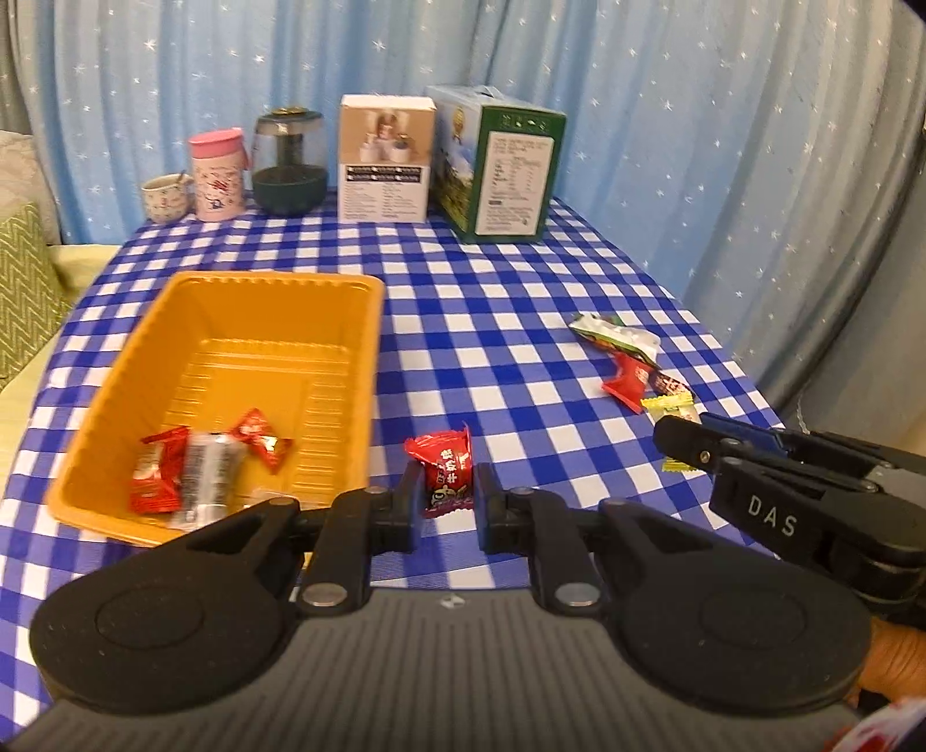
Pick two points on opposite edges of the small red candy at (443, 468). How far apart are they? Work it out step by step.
Actual span ≈ 3.0 cm
Edges: (434, 432), (454, 511)
Span in the image = √((454 − 434)² + (511 − 432)²) = 81 px
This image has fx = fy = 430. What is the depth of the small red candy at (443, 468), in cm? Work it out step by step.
Depth = focal length × actual span ÷ span in the image = 430 × 3.0 ÷ 81 = 15.9 cm
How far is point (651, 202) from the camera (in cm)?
89.2
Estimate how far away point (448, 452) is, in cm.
15.2
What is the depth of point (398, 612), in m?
0.06
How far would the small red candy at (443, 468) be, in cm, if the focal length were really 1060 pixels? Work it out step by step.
Depth = focal length × actual span ÷ span in the image = 1060 × 3.0 ÷ 81 = 39.3 cm
